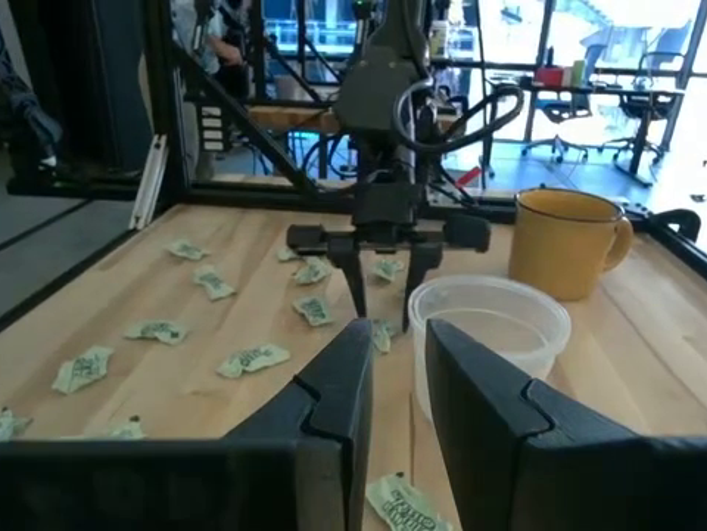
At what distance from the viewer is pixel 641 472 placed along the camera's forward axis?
3.7 cm

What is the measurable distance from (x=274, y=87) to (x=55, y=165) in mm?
1219

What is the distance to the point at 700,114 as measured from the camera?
12.904 ft

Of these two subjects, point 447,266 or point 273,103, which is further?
point 273,103

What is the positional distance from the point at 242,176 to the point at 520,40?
388.5 cm

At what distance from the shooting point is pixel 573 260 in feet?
1.591

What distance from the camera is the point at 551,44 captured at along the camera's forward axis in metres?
3.947

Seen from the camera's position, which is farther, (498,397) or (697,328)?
(697,328)

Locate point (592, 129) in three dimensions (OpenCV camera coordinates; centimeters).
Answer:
(211.7, -120.5, 416.7)

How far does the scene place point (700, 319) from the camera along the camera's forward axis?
481mm

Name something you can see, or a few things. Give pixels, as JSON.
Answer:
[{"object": "cup", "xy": [486, 332]}]

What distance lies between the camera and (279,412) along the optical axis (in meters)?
0.066

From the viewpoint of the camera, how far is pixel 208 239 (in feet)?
2.055

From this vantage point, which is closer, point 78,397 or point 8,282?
point 78,397

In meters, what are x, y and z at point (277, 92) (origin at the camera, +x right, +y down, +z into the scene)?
(-0.287, -0.658, 1.824)

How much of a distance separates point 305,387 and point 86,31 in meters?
2.608

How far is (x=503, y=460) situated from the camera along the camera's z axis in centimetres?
6.5

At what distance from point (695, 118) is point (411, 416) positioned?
4.802 m
